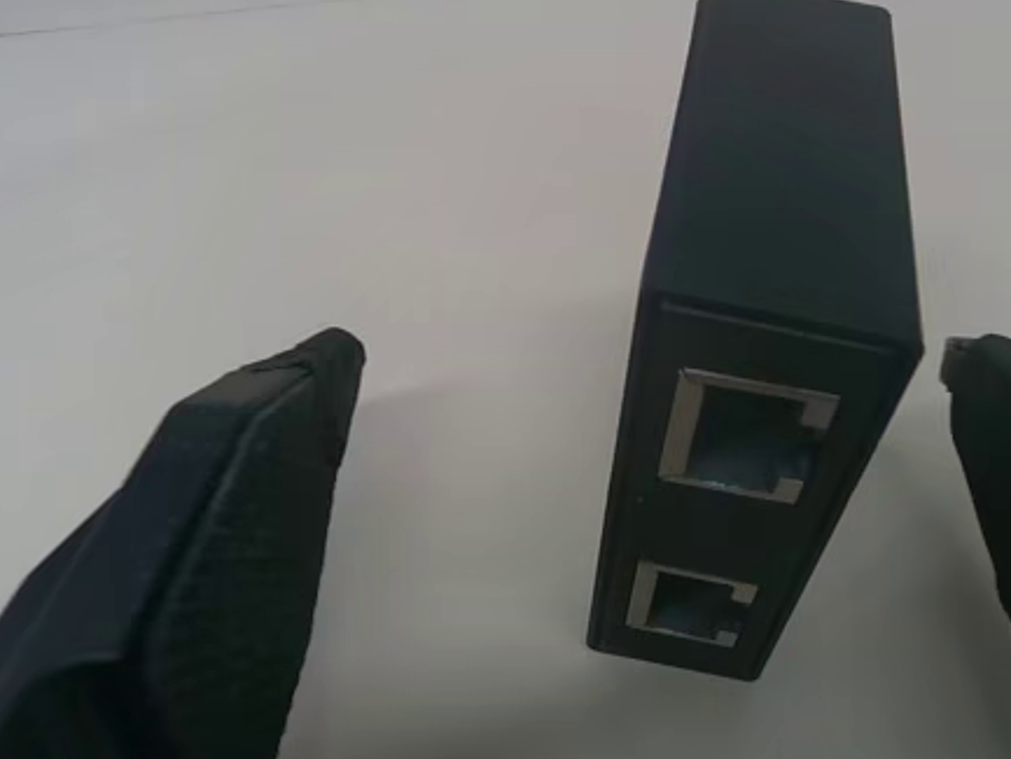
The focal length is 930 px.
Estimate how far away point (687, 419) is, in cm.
8.2
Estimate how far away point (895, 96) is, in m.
0.088
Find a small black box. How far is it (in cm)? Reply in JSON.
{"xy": [764, 356], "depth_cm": 7.5}
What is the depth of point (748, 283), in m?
0.076
